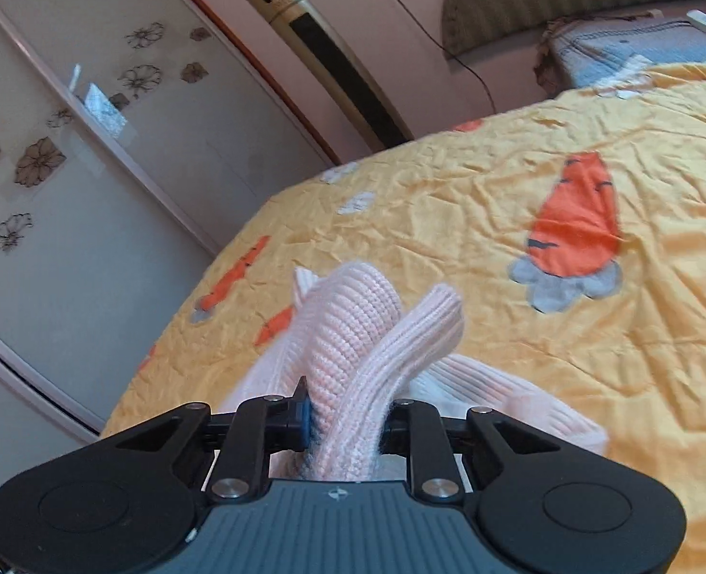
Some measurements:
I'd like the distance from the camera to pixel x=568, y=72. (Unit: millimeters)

588 millimeters.

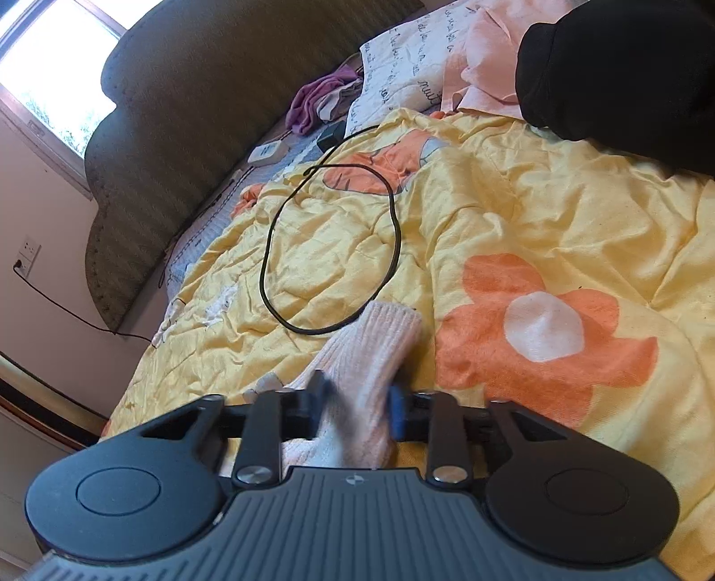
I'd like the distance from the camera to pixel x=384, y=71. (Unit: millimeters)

488 millimeters.

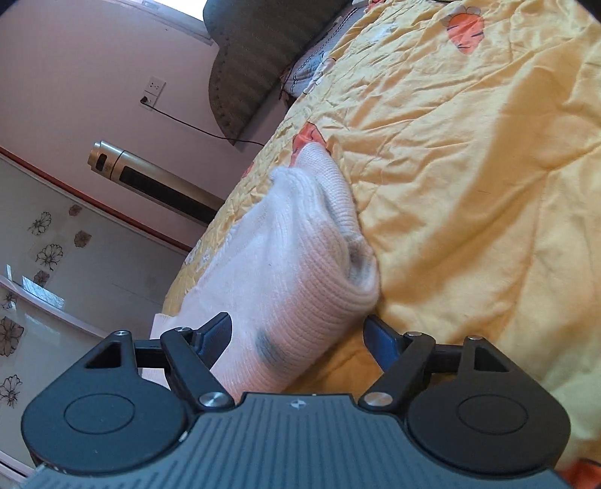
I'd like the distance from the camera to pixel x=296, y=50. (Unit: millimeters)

1060 millimeters.

